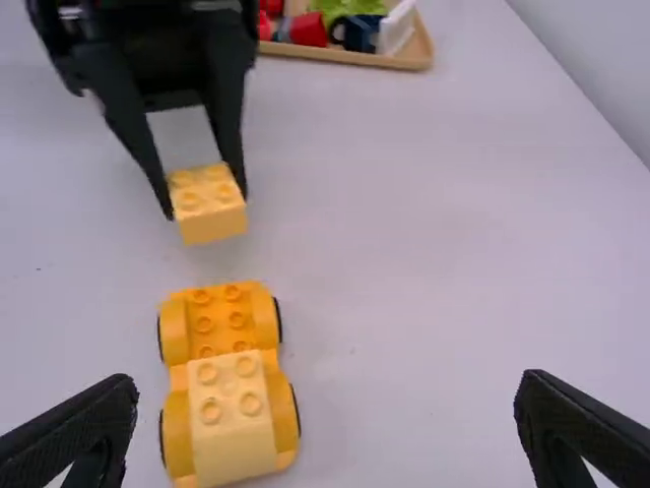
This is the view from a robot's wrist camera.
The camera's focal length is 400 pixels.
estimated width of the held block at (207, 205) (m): 0.031
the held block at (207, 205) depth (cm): 18.3
